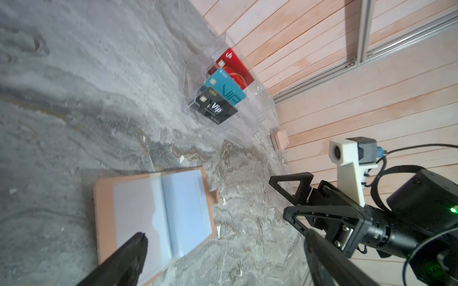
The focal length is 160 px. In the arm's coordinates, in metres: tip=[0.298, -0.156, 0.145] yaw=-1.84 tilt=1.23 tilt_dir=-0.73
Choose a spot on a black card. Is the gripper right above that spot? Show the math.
Black card: pixel (213, 106)
Spot straight below the gripper: (128, 242)
Error right in the picture ~ 0.076 m
Error up in the picture ~ 0.206 m
Picture right, in the arm's axes = (cos(yaw), sin(yaw)) = (cos(-1.84), sin(-1.84)) = (-0.266, -0.964)
Picture up, in the arm's axes = (-sin(yaw), cos(yaw)) = (0.964, -0.266)
Move = error right * picture right + error up * picture up = 0.076 * (-0.266, -0.964) + 0.206 * (0.964, -0.266) = (0.178, -0.128) m
Goal = tip + move = (0.298, -0.156) + (0.178, -0.128) = (0.476, -0.284) m
Length of the move = sqrt(0.178**2 + (-0.128)**2) = 0.219 m
Lined up (within 0.02 m)? 0.219 >= 0.02, so no
